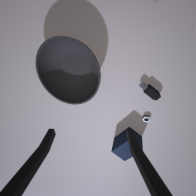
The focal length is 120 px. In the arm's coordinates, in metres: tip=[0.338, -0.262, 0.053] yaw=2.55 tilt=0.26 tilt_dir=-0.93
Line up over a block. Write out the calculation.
Block: pixel (123, 145)
Going straight down, the gripper lands at: (110, 88)
Offset right in the image ≈ 0.037 m
Offset up in the image ≈ -0.099 m
Image right, in the arm's axes = (cos(yaw), sin(yaw)) = (cos(2.55), sin(2.55)) = (-0.830, 0.558)
Image up, in the arm's axes = (-sin(yaw), cos(yaw)) = (-0.558, -0.830)
Move = offset right * image right + offset up * image up = 0.037 * (-0.830, 0.558) + (-0.099) * (-0.558, -0.830) = (0.025, 0.103) m
New position = tip + move = (0.338, -0.262) + (0.025, 0.103) = (0.363, -0.159) m
Length of the move = sqrt(0.025^2 + 0.103^2) = 0.106 m
Lined up before the move (within 0.02 m)? 0.106 >= 0.02, so no
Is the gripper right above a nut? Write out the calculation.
Nut: pixel (146, 117)
Going straight down, the gripper lands at: (110, 88)
Offset right in the image ≈ 0.072 m
Offset up in the image ≈ -0.048 m
Image right, in the arm's axes = (cos(yaw), sin(yaw)) = (cos(2.55), sin(2.55)) = (-0.830, 0.558)
Image up, in the arm's axes = (-sin(yaw), cos(yaw)) = (-0.558, -0.830)
Move = offset right * image right + offset up * image up = 0.072 * (-0.830, 0.558) + (-0.048) * (-0.558, -0.830) = (-0.033, 0.080) m
New position = tip + move = (0.338, -0.262) + (-0.033, 0.080) = (0.305, -0.182) m
Length of the move = sqrt((-0.033)^2 + 0.080^2) = 0.087 m
Lined up (within 0.02 m)? 0.087 >= 0.02, so no
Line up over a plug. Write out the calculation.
Plug: pixel (150, 91)
Going straight down, the gripper lands at: (110, 88)
Offset right in the image ≈ 0.068 m
Offset up in the image ≈ 0.008 m, after correcting for the viewing angle (in raw pixels, the point is below the landing spot)
Image right, in the arm's axes = (cos(yaw), sin(yaw)) = (cos(2.55), sin(2.55)) = (-0.830, 0.558)
Image up, in the arm's axes = (-sin(yaw), cos(yaw)) = (-0.558, -0.830)
Move = offset right * image right + offset up * image up = 0.068 * (-0.830, 0.558) + 0.008 * (-0.558, -0.830) = (-0.061, 0.031) m
New position = tip + move = (0.338, -0.262) + (-0.061, 0.031) = (0.277, -0.231) m
Length of the move = sqrt((-0.061)^2 + 0.031^2) = 0.068 m
Lined up before the move (within 0.02 m)? 0.068 >= 0.02, so no
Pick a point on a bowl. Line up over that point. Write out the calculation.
Bowl: pixel (68, 69)
Going straight down, the gripper lands at: (110, 88)
Offset right in the image ≈ -0.078 m
Offset up in the image ≈ 0.030 m
Image right, in the arm's axes = (cos(yaw), sin(yaw)) = (cos(2.55), sin(2.55)) = (-0.830, 0.558)
Image up, in the arm's axes = (-sin(yaw), cos(yaw)) = (-0.558, -0.830)
Move = offset right * image right + offset up * image up = -0.078 * (-0.830, 0.558) + 0.030 * (-0.558, -0.830) = (0.048, -0.068) m
New position = tip + move = (0.338, -0.262) + (0.048, -0.068) = (0.386, -0.330) m
Length of the move = sqrt(0.048^2 + (-0.068)^2) = 0.083 m
Lined up before the move (within 0.02 m)? 0.083 >= 0.02, so no
